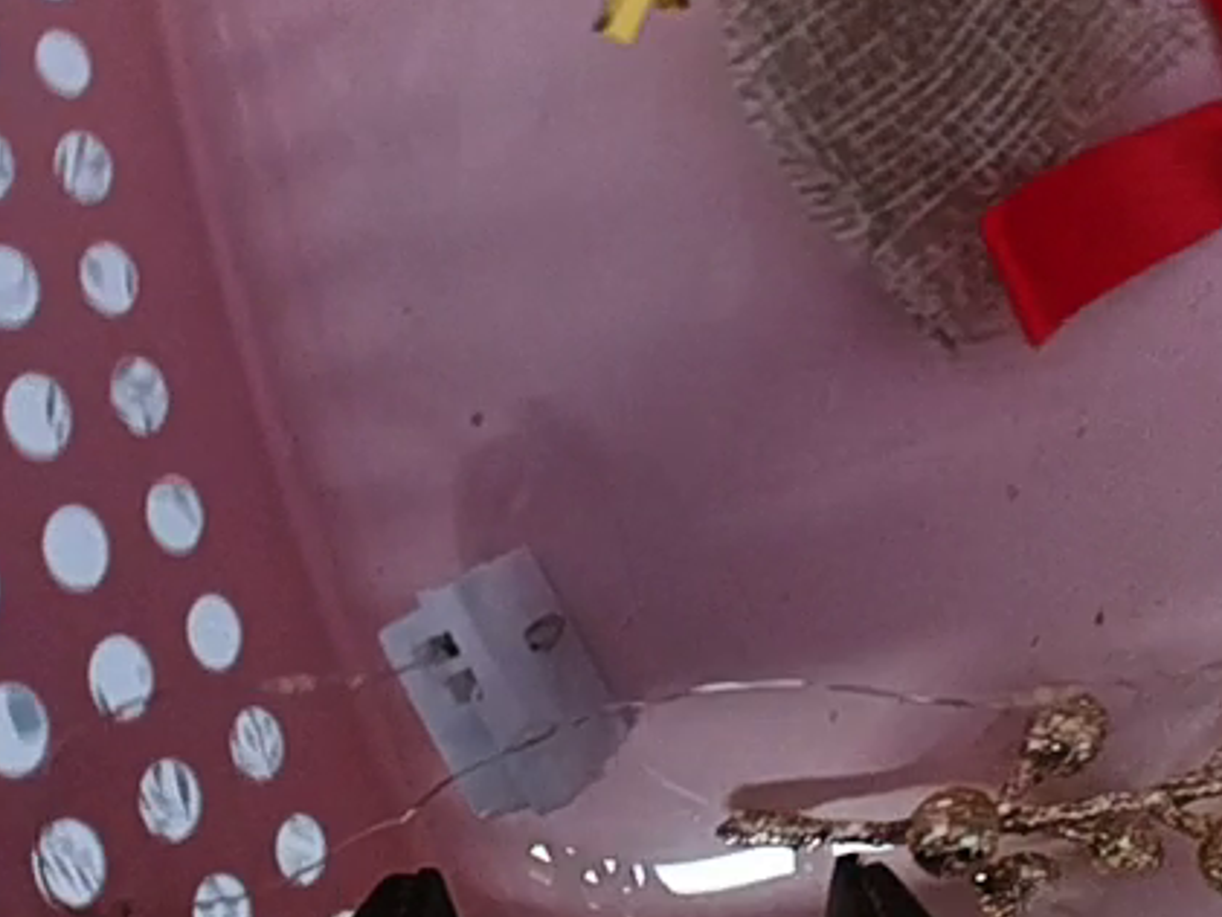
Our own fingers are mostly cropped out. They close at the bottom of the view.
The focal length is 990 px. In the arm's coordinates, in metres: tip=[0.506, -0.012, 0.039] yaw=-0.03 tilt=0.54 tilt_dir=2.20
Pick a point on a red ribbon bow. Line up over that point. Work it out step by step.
Red ribbon bow: at (1110, 213)
Going straight down, the gripper lands at: (709, 807)
Gap right in the picture ≈ 0.049 m
Gap up in the picture ≈ 0.072 m
Picture right, in the arm's axes = (cos(yaw), sin(yaw)) = (cos(-0.03), sin(-0.03)) = (1.000, -0.030)
Picture up, in the arm's axes = (-sin(yaw), cos(yaw)) = (0.030, 1.000)
Move = gap right × picture right + gap up × picture up = 0.049 × (1.000, -0.030) + 0.072 × (0.030, 1.000) = (0.051, 0.071) m
Target = tip + move = (0.506, -0.012) + (0.051, 0.071) = (0.557, 0.059) m
Distance to move = √(0.051² + 0.071²) = 0.087 m
Lined up to begin with (within 0.02 m)? 0.087 ≥ 0.02, so no
